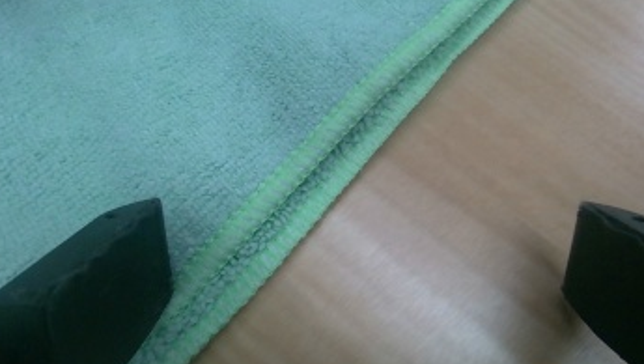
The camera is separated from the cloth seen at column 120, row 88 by 10.6 centimeters.
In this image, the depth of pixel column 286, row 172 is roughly 10.1 centimeters.
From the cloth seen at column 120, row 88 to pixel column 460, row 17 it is 10.0 centimeters.
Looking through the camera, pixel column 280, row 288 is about 9.7 centimeters away.
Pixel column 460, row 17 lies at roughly 12.5 centimeters from the camera.
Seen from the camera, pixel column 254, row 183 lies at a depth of 9.3 centimeters.
